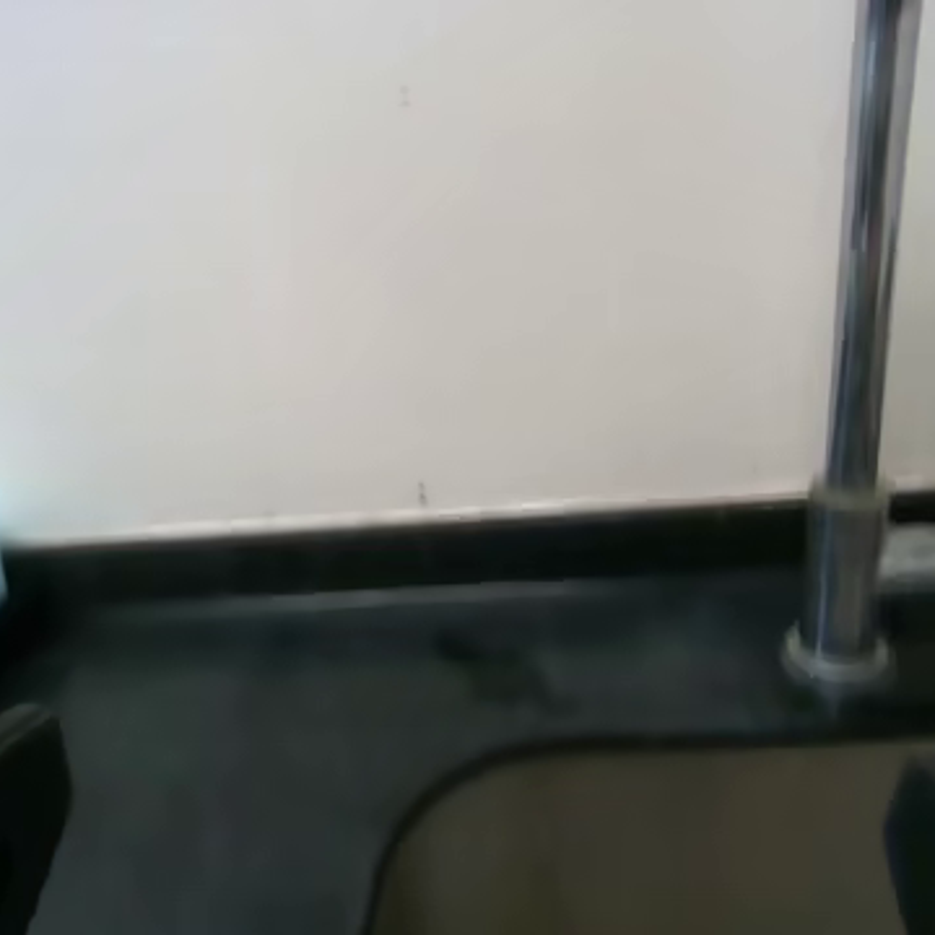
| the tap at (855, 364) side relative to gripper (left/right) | right |
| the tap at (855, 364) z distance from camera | 375 mm |
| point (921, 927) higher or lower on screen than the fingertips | lower |
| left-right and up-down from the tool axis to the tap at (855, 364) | right by 162 mm, then down by 58 mm |
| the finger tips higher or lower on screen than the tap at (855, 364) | lower |
